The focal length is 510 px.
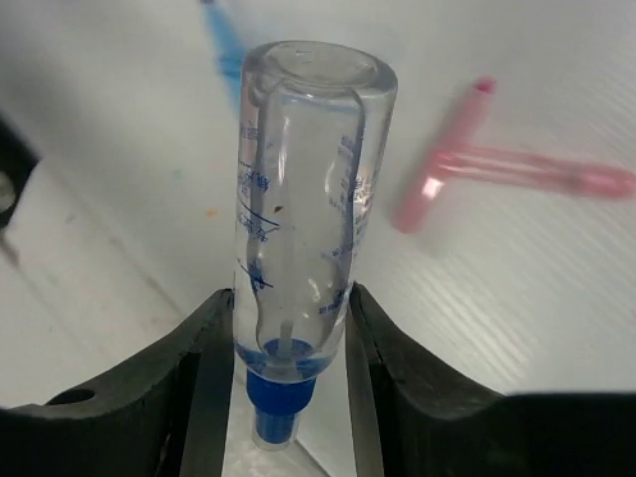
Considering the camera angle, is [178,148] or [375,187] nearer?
[375,187]

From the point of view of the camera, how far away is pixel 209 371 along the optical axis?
103 millimetres

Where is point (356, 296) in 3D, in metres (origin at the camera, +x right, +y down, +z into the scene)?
(0.010, 0.015, 0.132)

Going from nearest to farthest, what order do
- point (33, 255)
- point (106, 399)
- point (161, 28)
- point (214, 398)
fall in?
1. point (106, 399)
2. point (214, 398)
3. point (161, 28)
4. point (33, 255)

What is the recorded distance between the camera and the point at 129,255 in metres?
0.344

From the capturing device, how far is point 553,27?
0.693ft

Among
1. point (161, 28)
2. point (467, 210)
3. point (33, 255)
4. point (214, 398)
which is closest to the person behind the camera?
point (214, 398)

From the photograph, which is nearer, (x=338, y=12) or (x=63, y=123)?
(x=338, y=12)

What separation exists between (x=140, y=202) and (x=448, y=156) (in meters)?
0.201

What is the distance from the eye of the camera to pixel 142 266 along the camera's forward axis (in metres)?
0.341

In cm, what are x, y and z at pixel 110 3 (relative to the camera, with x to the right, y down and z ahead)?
(-12.8, -14.5, 30.6)

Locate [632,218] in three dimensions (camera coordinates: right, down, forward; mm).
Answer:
(133, -9, 215)

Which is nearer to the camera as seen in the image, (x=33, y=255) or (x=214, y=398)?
(x=214, y=398)

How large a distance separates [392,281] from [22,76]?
0.298 metres

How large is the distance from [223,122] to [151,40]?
0.227 feet

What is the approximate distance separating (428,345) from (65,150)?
0.903 feet

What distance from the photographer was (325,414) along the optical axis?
0.304 m

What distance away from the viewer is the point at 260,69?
0.342 feet

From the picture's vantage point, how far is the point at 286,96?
0.339 feet

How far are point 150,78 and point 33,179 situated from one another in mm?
138

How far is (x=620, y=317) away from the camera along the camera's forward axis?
0.739ft

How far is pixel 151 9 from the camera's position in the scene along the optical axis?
0.964ft

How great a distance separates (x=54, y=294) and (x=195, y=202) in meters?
0.164
